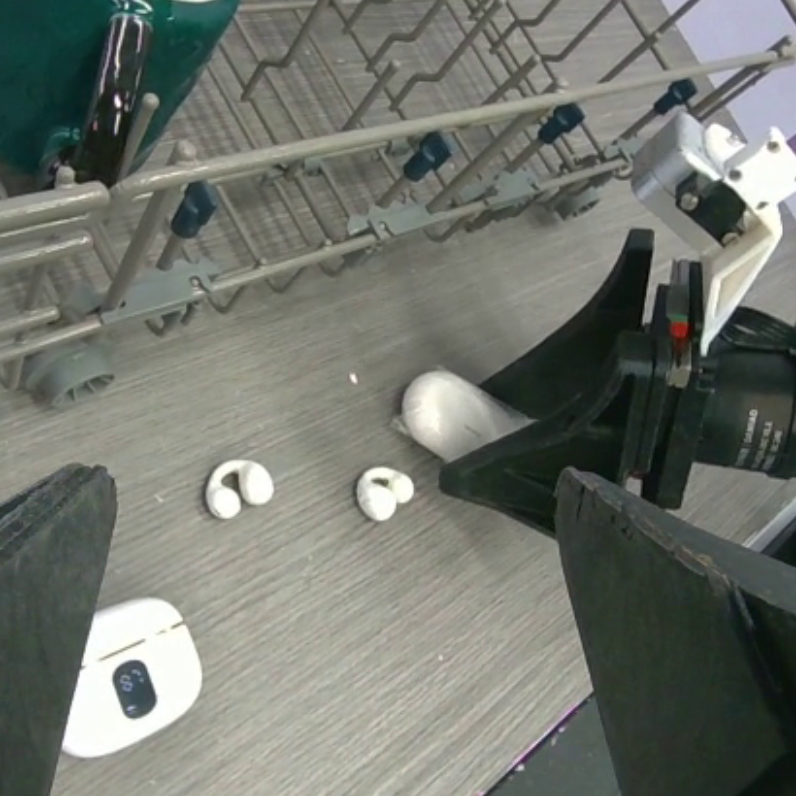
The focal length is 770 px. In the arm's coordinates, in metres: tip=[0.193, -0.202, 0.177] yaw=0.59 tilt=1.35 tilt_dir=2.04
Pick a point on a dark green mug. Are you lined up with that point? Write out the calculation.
Dark green mug: pixel (66, 20)
Going straight down, the gripper lands at: (142, 604)
Gap right in the image ≈ -0.064 m
Gap up in the image ≈ 0.150 m
Image right, in the arm's axes = (cos(yaw), sin(yaw)) = (cos(0.59), sin(0.59)) = (0.831, 0.556)
Image up, in the arm's axes = (-sin(yaw), cos(yaw)) = (-0.556, 0.831)
Move = gap right × image right + gap up × image up = -0.064 × (0.831, 0.556) + 0.150 × (-0.556, 0.831) = (-0.137, 0.089) m
Target = tip + move = (0.193, -0.202) + (-0.137, 0.089) = (0.056, -0.113) m
Length of the move = √((-0.137)² + 0.089²) = 0.163 m
Lined up (within 0.02 m)? 0.163 ≥ 0.02, so no
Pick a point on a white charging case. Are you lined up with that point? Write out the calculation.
White charging case: pixel (140, 680)
Going straight down, the gripper lands at: (142, 604)
Gap right in the image ≈ 0.001 m
Gap up in the image ≈ -0.026 m
Image right, in the arm's axes = (cos(yaw), sin(yaw)) = (cos(0.59), sin(0.59)) = (0.831, 0.556)
Image up, in the arm's axes = (-sin(yaw), cos(yaw)) = (-0.556, 0.831)
Move = gap right × image right + gap up × image up = 0.001 × (0.831, 0.556) + (-0.026) × (-0.556, 0.831) = (0.015, -0.021) m
Target = tip + move = (0.193, -0.202) + (0.015, -0.021) = (0.208, -0.223) m
Length of the move = √(0.015² + (-0.021)²) = 0.026 m
Lined up (within 0.02 m)? 0.026 ≥ 0.02, so no
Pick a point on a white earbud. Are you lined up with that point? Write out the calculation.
White earbud: pixel (257, 486)
Going straight down, the gripper lands at: (142, 604)
Gap right in the image ≈ 0.043 m
Gap up in the image ≈ 0.051 m
Image right, in the arm's axes = (cos(yaw), sin(yaw)) = (cos(0.59), sin(0.59)) = (0.831, 0.556)
Image up, in the arm's axes = (-sin(yaw), cos(yaw)) = (-0.556, 0.831)
Move = gap right × image right + gap up × image up = 0.043 × (0.831, 0.556) + 0.051 × (-0.556, 0.831) = (0.007, 0.066) m
Target = tip + move = (0.193, -0.202) + (0.007, 0.066) = (0.200, -0.136) m
Length of the move = √(0.007² + 0.066²) = 0.066 m
Lined up (within 0.02 m)? 0.066 ≥ 0.02, so no
